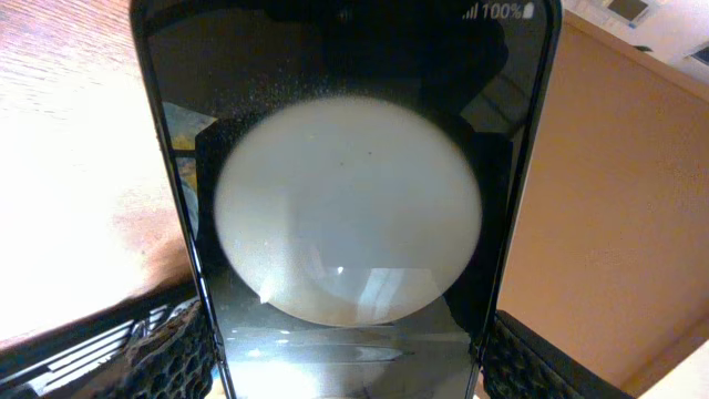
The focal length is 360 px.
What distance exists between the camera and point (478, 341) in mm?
94

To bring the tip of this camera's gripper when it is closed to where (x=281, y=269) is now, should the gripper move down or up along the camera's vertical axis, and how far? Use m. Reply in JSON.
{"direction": "up", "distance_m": 0.017}

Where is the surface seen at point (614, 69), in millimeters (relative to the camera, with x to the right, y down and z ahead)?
(581, -294, 798)

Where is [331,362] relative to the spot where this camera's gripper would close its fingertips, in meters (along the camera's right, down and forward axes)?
(-0.005, 0.011, 0.003)

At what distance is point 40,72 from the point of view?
0.594ft

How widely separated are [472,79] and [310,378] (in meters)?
0.088

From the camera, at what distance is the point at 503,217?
0.255 feet

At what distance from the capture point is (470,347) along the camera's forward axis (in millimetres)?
95

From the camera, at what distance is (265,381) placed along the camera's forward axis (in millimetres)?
103

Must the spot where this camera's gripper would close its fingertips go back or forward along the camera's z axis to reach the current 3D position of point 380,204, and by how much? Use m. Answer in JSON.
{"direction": "back", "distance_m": 0.019}

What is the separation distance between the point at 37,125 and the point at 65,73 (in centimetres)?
3.4

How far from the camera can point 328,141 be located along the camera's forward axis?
2.81 inches

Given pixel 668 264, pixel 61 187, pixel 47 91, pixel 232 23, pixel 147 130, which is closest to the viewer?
pixel 232 23

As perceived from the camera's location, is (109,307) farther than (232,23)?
Yes

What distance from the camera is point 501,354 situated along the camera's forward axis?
87 mm

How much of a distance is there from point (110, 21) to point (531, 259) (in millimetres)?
908

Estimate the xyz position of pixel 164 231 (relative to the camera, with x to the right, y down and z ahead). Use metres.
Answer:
(-0.193, 0.031, 0.362)

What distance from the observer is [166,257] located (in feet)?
1.311

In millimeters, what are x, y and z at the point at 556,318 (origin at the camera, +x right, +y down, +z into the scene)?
(482, 283, 853)

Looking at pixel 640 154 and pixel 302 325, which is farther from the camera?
pixel 640 154

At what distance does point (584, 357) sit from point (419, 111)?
1.009 metres

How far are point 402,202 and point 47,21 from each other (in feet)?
0.659

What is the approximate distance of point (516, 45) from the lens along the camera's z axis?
0.063 meters

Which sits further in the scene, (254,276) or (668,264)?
(668,264)

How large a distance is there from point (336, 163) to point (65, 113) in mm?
213

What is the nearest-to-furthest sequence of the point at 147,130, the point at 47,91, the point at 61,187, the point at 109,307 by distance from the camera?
the point at 47,91
the point at 61,187
the point at 147,130
the point at 109,307

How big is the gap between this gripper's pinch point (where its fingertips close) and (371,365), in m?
0.013
